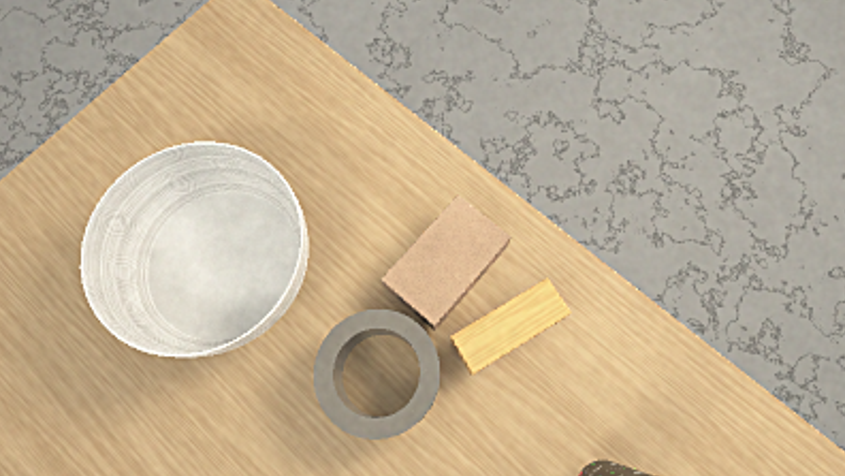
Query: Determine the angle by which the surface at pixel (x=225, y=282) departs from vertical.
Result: 90°.
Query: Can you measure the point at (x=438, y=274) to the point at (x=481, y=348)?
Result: 0.078 metres.
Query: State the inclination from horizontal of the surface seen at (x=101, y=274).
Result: 82°.
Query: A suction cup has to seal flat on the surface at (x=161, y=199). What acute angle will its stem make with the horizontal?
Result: 21°.
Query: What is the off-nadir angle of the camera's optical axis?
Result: 17°.
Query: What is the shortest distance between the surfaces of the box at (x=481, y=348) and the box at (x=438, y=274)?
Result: 0.017 metres.
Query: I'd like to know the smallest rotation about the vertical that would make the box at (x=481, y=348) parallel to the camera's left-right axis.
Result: 30°.
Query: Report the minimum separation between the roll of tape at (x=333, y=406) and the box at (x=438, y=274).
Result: 0.009 metres.
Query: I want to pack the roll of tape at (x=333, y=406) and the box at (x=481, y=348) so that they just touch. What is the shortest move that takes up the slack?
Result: 0.017 metres.
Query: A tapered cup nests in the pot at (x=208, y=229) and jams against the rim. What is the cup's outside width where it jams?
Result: 0.191 metres.
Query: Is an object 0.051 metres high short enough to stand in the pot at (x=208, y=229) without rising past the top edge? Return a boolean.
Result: True
